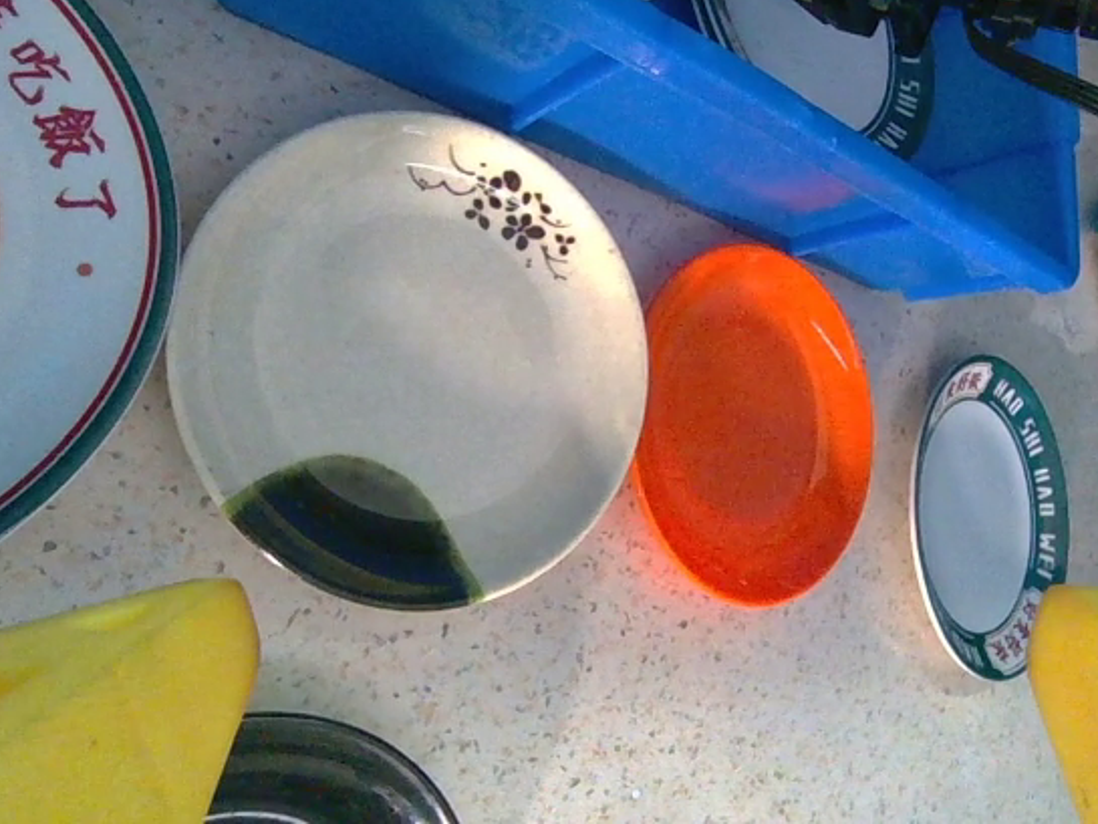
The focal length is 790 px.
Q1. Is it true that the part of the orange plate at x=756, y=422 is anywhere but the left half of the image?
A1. Yes.

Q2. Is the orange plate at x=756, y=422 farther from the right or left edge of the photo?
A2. Left.

